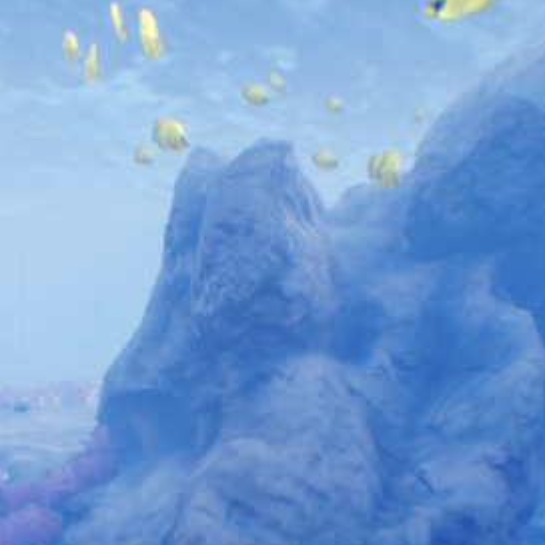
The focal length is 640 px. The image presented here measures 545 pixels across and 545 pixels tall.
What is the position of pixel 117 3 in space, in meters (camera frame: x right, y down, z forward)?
(-4.84, -8.03, 20.10)

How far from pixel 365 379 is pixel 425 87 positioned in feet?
61.7

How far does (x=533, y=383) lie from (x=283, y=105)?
69.2ft

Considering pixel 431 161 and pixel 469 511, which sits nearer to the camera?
pixel 469 511

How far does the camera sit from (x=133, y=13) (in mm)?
20722

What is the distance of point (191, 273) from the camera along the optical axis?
11.9 metres

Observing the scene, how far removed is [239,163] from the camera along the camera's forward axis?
36.3 ft

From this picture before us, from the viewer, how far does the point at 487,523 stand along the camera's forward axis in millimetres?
8912

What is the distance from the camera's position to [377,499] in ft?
29.8

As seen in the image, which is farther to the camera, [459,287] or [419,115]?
[419,115]

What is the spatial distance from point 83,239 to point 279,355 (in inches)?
2825

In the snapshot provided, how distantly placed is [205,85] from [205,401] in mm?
18537

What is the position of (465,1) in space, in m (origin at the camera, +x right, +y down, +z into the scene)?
(1.26, -1.79, 4.82)

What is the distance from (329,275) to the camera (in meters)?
11.7

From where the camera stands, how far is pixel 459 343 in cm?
1172

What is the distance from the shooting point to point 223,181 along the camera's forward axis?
10.9m

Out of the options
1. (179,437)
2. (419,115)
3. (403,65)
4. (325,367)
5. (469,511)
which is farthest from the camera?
(403,65)

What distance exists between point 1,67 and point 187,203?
16474 mm

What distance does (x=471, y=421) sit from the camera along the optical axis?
10155 millimetres

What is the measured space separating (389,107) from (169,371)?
2056cm

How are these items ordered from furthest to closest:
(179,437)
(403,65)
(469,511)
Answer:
(403,65) > (179,437) > (469,511)

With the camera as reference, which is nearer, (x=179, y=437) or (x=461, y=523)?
(x=461, y=523)

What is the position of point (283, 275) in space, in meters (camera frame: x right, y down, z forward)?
(0.12, 0.11, 10.53)
